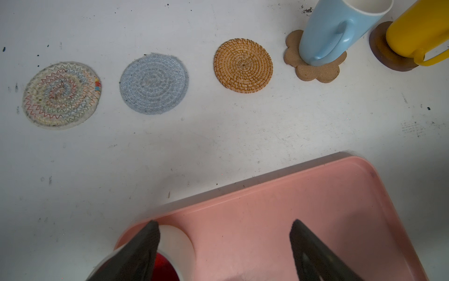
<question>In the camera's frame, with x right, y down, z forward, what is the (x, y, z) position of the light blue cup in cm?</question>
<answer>(15.4, -14.3, 20.4)</answer>
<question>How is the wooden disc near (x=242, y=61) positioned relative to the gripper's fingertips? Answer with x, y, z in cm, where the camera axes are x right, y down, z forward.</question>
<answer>(3.4, -18.0, 19.0)</answer>
